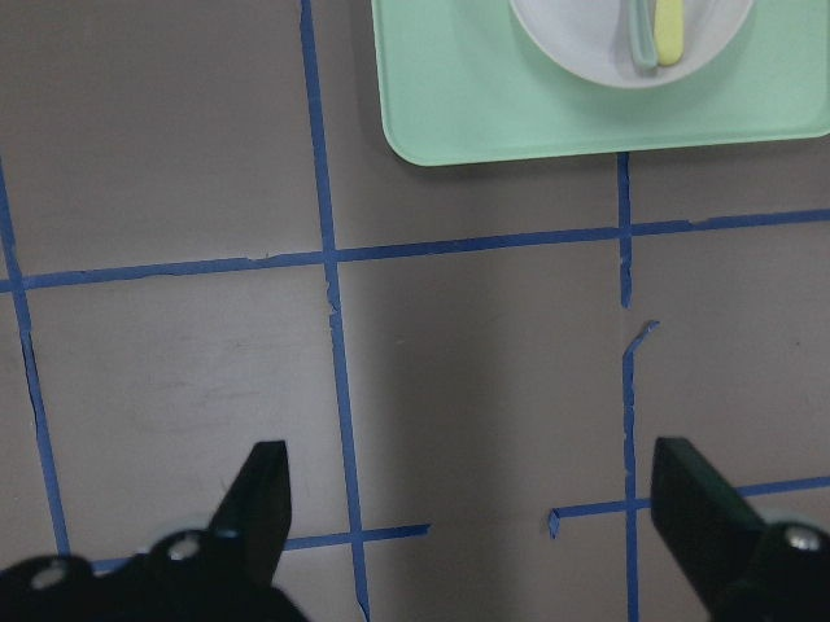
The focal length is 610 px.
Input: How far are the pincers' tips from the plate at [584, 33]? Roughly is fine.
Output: approximately 40 centimeters
